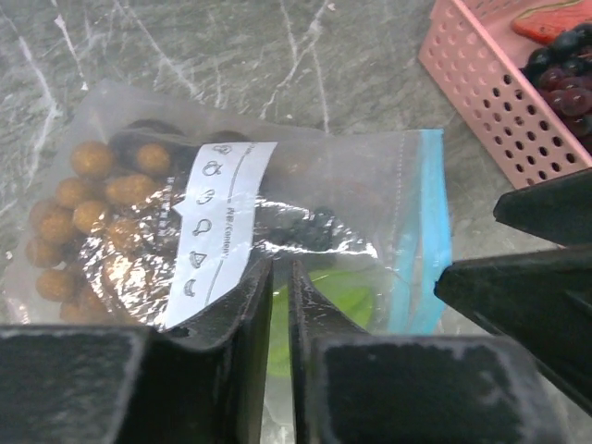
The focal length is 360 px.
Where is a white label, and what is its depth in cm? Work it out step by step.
Position in the image: (216, 210)
Endpoints: (181, 225), (252, 242)
Size in the image = √((252 − 181)² + (242 − 225)²) = 73 px
True size ≈ 4.0 cm
Depth = focal length × true size ÷ size in the image = 360 × 4.0 ÷ 73 = 19.7 cm
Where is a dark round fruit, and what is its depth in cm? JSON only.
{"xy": [566, 42], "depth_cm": 27.8}
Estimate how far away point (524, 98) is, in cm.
26.4
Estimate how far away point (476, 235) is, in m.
0.309
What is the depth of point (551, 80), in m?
0.266
